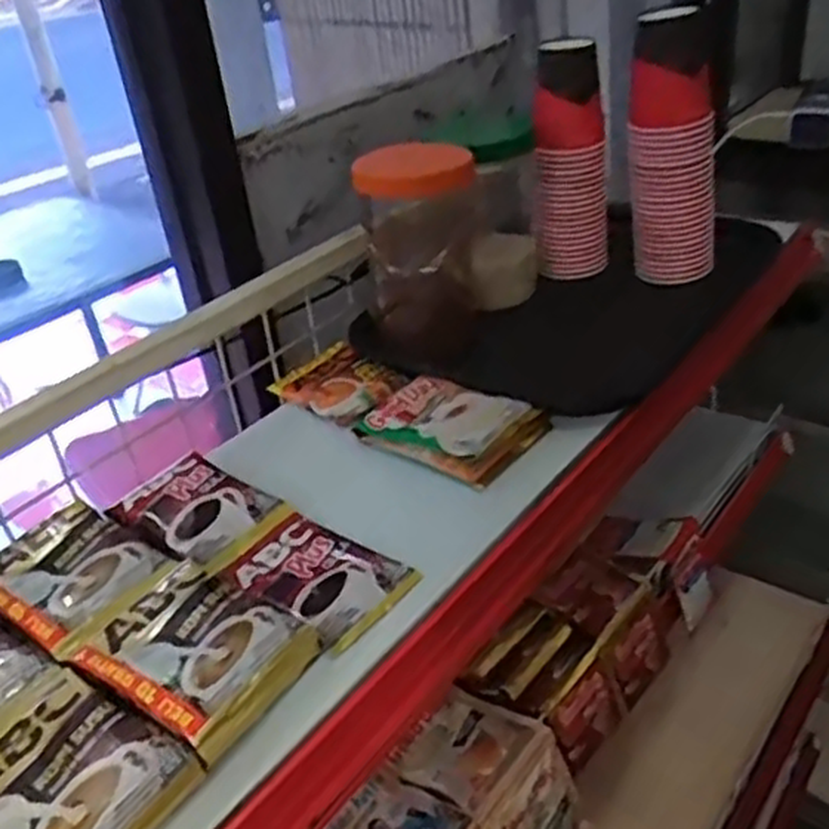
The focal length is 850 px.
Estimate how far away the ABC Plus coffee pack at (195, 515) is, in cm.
54.1
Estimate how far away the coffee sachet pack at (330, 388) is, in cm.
68.9
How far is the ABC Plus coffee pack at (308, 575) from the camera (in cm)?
49.7
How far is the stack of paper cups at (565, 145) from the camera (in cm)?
75.7
